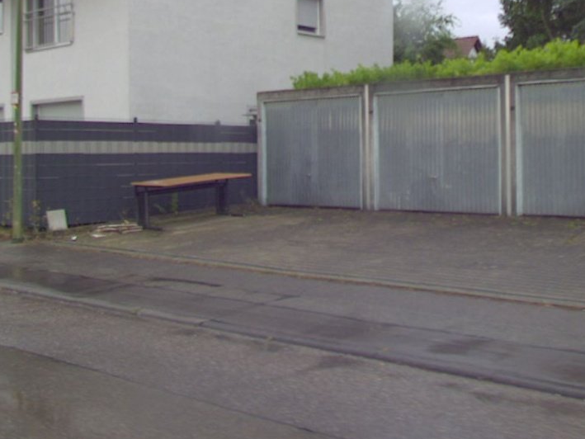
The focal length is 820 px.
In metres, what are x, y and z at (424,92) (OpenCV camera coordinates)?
(2.39, -2.23, 14.64)

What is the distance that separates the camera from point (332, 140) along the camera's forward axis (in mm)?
16206

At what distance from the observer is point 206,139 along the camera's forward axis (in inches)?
653

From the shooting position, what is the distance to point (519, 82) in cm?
1327

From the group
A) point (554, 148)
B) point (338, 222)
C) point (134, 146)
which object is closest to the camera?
point (554, 148)

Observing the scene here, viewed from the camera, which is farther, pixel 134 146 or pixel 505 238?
pixel 134 146

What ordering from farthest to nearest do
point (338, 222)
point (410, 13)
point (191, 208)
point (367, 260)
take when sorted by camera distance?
point (410, 13) > point (191, 208) > point (338, 222) > point (367, 260)

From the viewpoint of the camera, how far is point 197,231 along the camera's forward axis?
46.4 feet

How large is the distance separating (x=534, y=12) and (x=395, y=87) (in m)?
20.5

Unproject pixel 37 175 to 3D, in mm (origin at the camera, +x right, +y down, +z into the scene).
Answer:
(-4247, -741, 14074)

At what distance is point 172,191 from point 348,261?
5517 mm

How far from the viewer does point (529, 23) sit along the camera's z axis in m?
33.1

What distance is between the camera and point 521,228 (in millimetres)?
12338

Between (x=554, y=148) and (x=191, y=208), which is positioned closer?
(x=554, y=148)

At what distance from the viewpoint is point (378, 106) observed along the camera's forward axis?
50.3 feet

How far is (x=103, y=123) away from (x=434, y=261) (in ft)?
34.2

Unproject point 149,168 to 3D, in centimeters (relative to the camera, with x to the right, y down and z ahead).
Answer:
(-267, -95, 1565)

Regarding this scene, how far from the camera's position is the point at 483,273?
9202 mm

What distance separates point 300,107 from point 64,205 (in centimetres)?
504

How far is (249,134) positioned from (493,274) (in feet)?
30.0

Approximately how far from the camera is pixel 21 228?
14.1 meters

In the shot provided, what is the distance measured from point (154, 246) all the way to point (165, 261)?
132cm

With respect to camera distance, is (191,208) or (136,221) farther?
(191,208)
